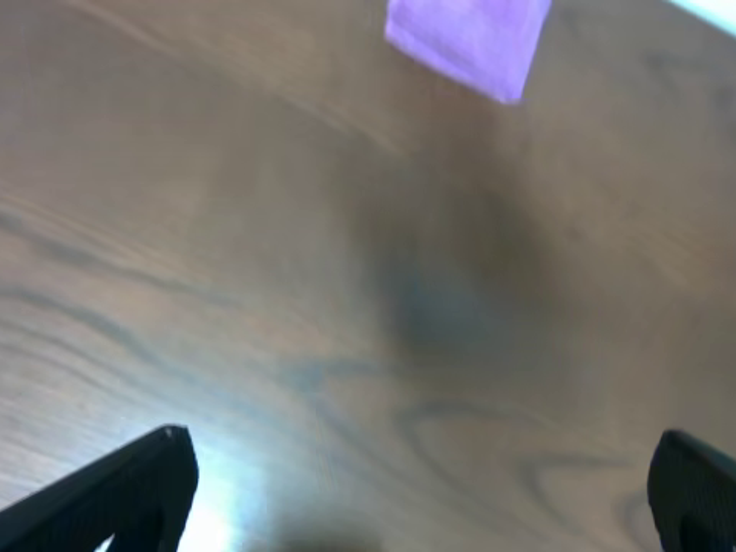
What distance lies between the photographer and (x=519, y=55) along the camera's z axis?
1.550 ft

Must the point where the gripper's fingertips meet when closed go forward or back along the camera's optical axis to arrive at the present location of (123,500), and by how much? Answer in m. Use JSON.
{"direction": "back", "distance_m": 0.017}

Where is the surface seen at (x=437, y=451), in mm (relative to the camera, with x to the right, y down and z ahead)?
(57, 143, 400)

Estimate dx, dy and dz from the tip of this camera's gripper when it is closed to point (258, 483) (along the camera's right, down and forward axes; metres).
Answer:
(-0.090, 0.121, 0.285)

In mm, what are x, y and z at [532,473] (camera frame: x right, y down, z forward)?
(138, 165, 405)

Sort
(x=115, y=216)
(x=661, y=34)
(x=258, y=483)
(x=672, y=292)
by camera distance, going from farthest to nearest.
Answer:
(x=661, y=34)
(x=672, y=292)
(x=115, y=216)
(x=258, y=483)

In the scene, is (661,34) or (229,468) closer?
(229,468)

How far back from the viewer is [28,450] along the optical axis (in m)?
0.37

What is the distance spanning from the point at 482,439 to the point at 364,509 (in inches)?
4.32

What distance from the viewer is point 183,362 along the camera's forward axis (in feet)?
1.29

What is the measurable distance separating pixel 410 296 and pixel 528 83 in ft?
0.86

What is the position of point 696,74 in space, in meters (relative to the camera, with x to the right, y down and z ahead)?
(0.379, -0.233, 0.534)

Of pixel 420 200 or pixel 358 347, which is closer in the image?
pixel 358 347

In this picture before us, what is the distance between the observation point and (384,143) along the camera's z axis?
18.15 inches

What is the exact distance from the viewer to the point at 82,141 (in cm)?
42.6

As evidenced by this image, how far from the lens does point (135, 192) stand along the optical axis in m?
0.42

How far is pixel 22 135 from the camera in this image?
0.42m

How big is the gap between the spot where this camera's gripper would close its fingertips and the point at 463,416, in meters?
0.33

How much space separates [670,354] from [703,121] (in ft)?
0.89

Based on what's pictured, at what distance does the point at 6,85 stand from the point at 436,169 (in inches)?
14.16

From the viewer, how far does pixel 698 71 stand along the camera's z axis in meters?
0.54

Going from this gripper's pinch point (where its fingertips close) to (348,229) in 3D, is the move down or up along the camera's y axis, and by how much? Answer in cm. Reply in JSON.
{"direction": "up", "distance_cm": 7.4}

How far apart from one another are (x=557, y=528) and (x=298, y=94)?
1.439ft

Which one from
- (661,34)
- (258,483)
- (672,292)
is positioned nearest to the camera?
(258,483)

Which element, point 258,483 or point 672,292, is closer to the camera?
point 258,483

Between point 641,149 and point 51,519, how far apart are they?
1.864 ft

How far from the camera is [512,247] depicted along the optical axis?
45.2 cm
